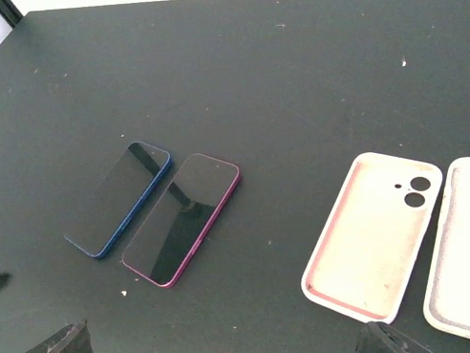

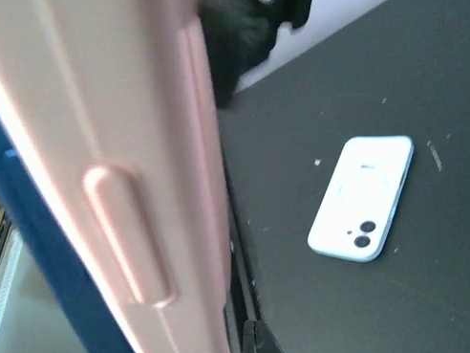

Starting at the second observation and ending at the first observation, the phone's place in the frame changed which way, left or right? Left
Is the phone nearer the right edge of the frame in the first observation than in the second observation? No
